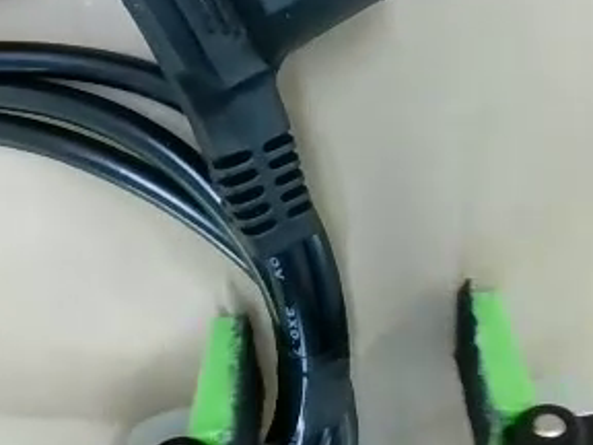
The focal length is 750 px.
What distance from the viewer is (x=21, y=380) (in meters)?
0.18

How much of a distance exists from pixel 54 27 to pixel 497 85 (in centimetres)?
8.5

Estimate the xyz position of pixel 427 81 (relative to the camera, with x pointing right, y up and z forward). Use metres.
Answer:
(0.024, 0.026, 0.135)

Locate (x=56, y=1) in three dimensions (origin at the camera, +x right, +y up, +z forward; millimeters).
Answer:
(-46, 42, 133)

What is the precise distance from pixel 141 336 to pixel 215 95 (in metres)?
0.08

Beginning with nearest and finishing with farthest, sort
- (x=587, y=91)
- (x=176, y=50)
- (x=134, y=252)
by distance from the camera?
(x=176, y=50)
(x=587, y=91)
(x=134, y=252)

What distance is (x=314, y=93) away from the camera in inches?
5.44

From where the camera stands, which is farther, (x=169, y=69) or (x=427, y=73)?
(x=427, y=73)

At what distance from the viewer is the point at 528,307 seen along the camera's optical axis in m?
0.16

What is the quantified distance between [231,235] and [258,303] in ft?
0.08

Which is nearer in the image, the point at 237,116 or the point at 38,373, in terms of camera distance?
the point at 237,116

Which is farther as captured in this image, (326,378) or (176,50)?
(326,378)

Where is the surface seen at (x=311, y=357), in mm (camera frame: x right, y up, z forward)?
(3, -25, 136)

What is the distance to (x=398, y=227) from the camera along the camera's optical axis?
0.15m

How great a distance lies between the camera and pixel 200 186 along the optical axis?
142 millimetres

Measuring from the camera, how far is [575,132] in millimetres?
137

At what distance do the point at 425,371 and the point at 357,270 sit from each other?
0.105ft

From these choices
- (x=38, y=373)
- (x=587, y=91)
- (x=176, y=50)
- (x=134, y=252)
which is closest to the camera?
(x=176, y=50)

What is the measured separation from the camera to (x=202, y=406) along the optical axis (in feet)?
0.41

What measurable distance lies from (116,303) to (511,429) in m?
0.10

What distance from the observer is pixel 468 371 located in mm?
145

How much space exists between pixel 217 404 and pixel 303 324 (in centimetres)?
2.1

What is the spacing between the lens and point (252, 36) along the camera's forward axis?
0.332 feet
